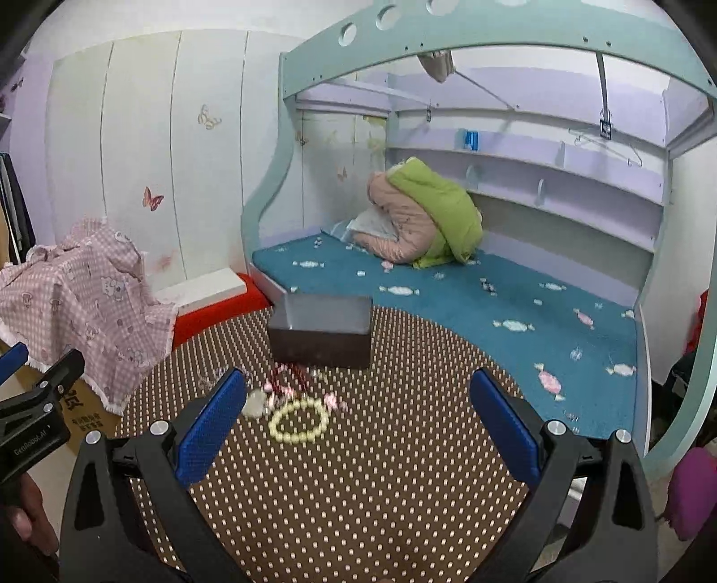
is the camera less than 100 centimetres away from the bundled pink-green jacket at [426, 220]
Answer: No.
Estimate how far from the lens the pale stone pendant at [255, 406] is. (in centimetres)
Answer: It's 30.8 centimetres away.
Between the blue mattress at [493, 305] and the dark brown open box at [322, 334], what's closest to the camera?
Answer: The dark brown open box sits closer.
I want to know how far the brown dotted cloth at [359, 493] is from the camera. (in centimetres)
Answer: It's roughly 21.9 centimetres from the lens.
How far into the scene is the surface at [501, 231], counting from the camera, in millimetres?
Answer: 1516 millimetres.
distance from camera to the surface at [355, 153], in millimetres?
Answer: 1774 millimetres or so.
